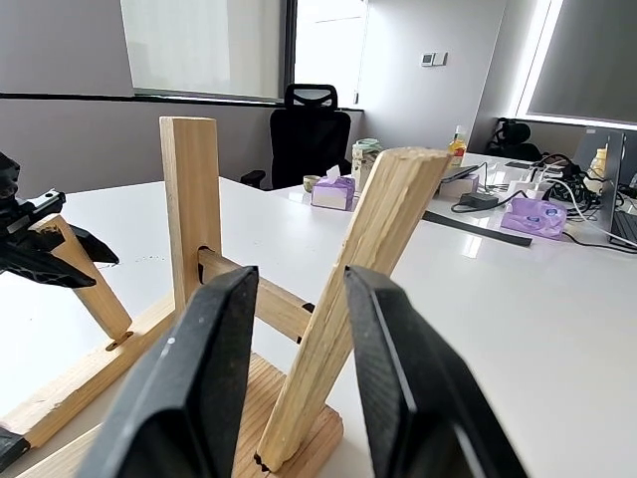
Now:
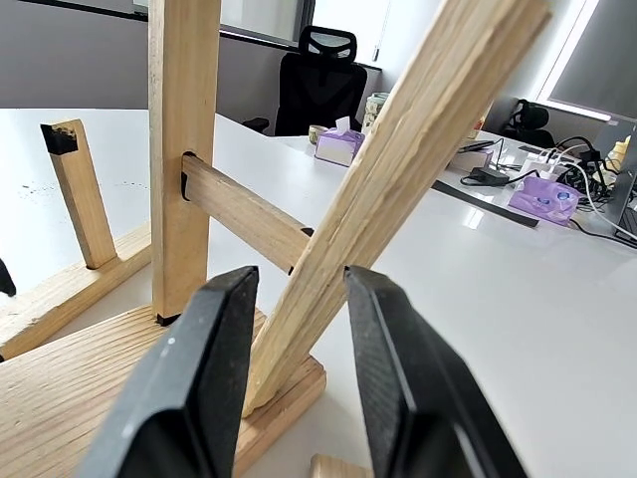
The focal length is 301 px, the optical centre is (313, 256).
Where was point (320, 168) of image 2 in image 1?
[318, 215]
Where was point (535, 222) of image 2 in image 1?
[529, 241]
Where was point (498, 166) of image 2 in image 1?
[486, 188]
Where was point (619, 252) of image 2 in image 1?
[616, 258]
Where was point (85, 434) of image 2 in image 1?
out of view
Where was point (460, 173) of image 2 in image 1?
[450, 201]
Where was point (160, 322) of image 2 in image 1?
hidden
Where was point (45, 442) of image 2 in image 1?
out of view
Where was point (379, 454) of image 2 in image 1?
on the gripper
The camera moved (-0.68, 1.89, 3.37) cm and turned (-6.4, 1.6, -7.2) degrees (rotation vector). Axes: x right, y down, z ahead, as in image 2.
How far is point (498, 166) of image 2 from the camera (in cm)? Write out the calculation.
Match in image 1: (486, 188)
Lens distortion: small
With the camera's turn undone = (486, 188) rotated by (6.4, -1.6, 7.2) degrees = (489, 175)
Shift in x = 489 − 498 = -9 px, too small to triangulate
Depth ≈ 95.4 cm
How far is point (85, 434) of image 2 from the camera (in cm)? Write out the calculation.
Match in image 1: out of view, so can't triangulate
Depth ≈ 14.7 cm
